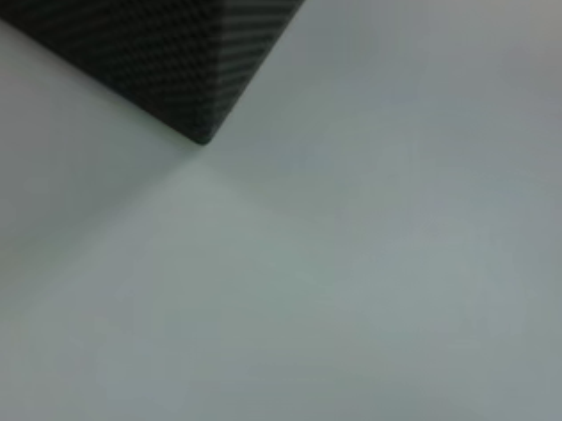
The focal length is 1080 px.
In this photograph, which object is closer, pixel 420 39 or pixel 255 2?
pixel 255 2

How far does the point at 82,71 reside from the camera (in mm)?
216

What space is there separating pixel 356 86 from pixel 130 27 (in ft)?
0.178

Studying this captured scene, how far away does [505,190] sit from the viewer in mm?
218

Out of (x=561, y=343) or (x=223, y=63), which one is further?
(x=561, y=343)

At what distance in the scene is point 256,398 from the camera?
0.202m

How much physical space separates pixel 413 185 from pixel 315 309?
0.032 meters

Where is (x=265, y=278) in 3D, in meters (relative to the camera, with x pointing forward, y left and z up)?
(0.208, 0.003, -0.013)

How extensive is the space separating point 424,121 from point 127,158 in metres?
0.059

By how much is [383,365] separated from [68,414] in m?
0.060

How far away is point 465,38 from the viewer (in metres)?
0.226

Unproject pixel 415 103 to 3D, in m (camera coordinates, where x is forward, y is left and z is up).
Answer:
(0.221, -0.027, 0.021)

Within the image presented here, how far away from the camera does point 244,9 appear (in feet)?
0.576

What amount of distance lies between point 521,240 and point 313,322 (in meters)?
0.044

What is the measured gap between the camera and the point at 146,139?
0.701ft

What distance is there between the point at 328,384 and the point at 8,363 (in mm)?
60

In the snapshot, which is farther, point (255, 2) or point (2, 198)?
point (2, 198)

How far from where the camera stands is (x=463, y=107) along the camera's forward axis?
222 millimetres

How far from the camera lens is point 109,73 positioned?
208mm

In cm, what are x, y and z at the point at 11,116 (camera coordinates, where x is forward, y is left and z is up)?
(21.2, 5.3, 1.9)

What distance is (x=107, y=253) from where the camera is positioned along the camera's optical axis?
0.207 metres
